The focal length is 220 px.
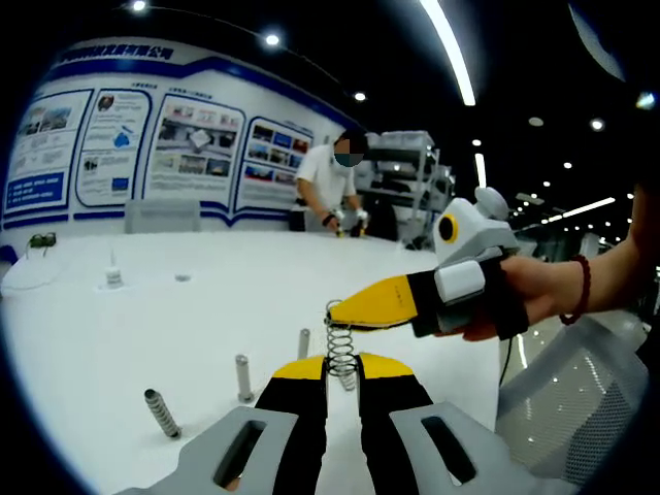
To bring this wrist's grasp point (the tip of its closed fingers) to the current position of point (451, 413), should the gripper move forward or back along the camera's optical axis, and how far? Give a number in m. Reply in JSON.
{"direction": "back", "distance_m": 0.064}

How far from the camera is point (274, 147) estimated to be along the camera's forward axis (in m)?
2.289

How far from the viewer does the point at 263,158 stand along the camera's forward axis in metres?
2.228

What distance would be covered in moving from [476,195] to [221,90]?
97.40 inches

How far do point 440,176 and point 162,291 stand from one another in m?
3.730

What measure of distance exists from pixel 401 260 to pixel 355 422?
0.943 meters

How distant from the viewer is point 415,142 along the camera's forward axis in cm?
212.7

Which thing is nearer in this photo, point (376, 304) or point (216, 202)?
point (376, 304)

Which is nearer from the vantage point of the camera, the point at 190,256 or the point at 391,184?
the point at 190,256

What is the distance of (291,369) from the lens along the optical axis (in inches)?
3.39

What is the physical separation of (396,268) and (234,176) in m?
1.969

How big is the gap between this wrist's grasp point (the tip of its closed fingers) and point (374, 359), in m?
0.026

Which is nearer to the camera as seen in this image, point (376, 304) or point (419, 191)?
point (376, 304)

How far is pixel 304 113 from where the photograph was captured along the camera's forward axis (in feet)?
7.958

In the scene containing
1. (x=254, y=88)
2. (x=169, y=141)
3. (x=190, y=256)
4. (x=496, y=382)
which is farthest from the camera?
(x=254, y=88)

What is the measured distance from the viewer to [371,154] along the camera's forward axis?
8.833ft

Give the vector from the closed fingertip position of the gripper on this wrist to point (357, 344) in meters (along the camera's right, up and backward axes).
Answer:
(0.030, -0.083, -0.199)

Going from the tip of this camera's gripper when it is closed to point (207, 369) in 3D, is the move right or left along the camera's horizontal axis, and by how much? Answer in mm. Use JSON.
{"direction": "left", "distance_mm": 152}

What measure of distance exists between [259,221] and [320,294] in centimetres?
219.8

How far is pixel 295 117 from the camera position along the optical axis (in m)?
2.348

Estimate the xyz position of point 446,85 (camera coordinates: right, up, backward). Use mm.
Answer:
(1462, 2222, -1972)

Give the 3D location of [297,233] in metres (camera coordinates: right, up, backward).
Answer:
(-0.243, 0.123, -1.379)

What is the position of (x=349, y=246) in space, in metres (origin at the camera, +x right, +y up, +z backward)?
(0.073, 0.032, -1.185)

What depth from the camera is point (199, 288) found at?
387 mm

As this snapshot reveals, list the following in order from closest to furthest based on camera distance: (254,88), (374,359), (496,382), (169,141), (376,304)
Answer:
(374,359), (376,304), (496,382), (169,141), (254,88)

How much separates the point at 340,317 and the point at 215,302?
0.324 metres

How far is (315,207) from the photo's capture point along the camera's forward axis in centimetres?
142.2
